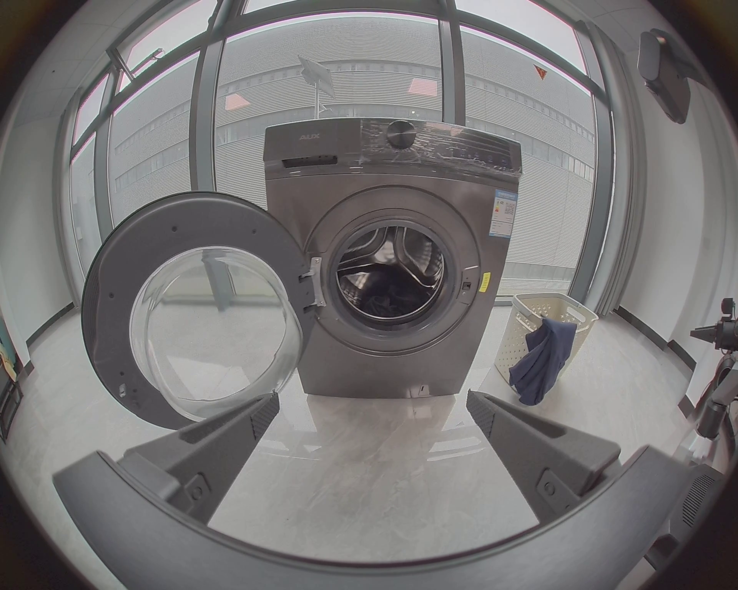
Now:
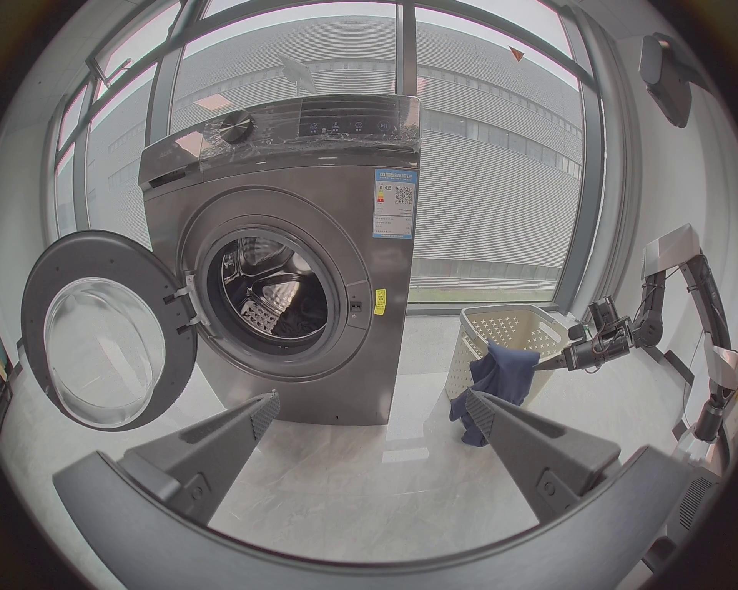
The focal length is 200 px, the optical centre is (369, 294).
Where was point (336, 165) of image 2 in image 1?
[472, 182]
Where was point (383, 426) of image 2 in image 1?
[454, 396]
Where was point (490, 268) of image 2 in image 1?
[517, 265]
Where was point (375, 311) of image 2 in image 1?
[480, 289]
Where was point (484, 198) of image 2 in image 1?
hidden
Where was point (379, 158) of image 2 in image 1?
[499, 182]
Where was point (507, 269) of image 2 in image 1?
[530, 266]
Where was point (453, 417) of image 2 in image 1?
[511, 384]
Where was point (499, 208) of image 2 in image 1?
[525, 212]
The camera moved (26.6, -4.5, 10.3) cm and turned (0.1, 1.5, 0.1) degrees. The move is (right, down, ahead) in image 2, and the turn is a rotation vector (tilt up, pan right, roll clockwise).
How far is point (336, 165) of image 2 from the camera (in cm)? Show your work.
Match in image 1: (472, 182)
Lens distortion: too large to triangulate
Estimated depth ≈ 27.2 cm
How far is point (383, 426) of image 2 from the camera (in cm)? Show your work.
Match in image 1: (454, 396)
Lens distortion: too large to triangulate
Estimated depth ≈ 59.5 cm
